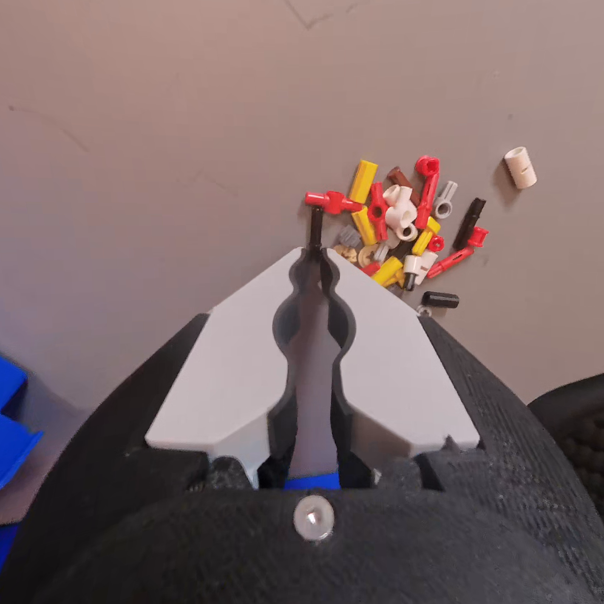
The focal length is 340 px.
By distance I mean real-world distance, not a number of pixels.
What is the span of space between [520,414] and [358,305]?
0.05m

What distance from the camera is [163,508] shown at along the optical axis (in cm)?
5.4

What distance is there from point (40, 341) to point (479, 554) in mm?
183

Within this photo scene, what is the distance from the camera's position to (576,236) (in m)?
0.16

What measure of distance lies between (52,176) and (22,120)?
2.0cm

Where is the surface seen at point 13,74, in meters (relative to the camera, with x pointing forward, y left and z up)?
(0.115, 0.096, 0.077)

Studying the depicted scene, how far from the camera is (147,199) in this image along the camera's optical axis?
137 millimetres

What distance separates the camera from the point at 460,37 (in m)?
0.12

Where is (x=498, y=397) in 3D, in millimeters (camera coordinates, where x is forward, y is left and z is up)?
(72, -42, -20)

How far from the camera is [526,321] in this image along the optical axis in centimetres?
18.3

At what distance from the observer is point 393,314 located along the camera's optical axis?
0.10 metres

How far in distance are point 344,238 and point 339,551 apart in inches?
4.59

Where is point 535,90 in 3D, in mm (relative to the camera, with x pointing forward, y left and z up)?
(129, -95, 86)

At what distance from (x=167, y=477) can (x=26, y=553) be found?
2.0cm

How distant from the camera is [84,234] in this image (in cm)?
14.2

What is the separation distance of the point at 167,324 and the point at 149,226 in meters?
0.05

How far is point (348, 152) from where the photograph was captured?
0.14 metres

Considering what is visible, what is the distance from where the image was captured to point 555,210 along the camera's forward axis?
0.15 m
